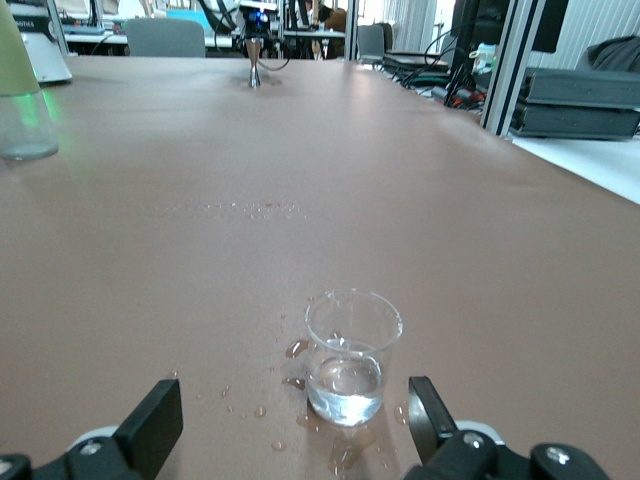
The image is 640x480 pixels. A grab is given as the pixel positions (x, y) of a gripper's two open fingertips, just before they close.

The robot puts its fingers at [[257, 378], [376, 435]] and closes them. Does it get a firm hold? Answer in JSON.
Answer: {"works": false, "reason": "slips"}

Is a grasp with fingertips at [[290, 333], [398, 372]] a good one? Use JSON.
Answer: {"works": true}

